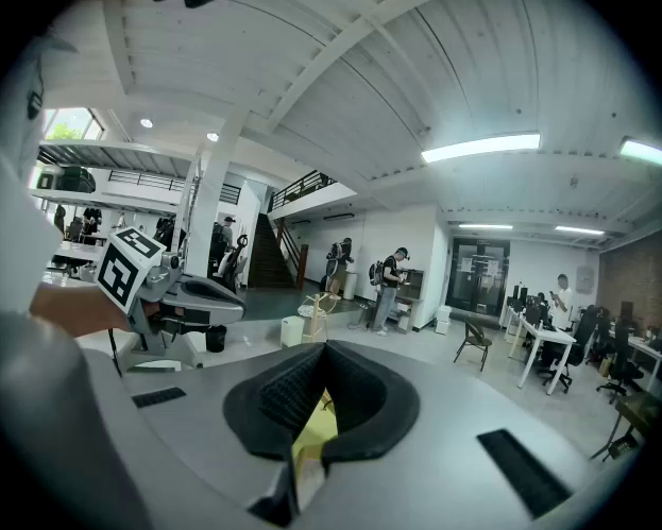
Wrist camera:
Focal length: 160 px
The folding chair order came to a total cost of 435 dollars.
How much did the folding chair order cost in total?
The folding chair order cost 435 dollars in total.
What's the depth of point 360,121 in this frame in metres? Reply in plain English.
The camera sees point 360,121 at a depth of 1.52 meters.
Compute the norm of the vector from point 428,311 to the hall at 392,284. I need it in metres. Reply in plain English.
The segment joining point 428,311 and the hall at 392,284 has a length of 1.55 meters.
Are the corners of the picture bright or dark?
Dark
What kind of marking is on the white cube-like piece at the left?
It has black-and-white square patterns that look like fiducial markers.
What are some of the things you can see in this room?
People, desks, chairs, a staircase, ceiling lights and a gripper
